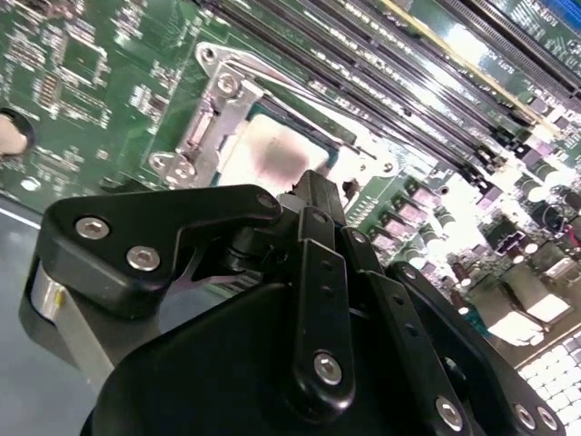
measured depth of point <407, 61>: 147 millimeters
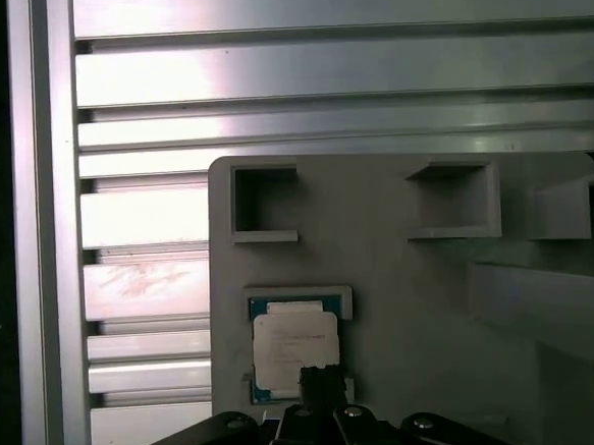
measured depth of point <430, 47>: 233 millimeters
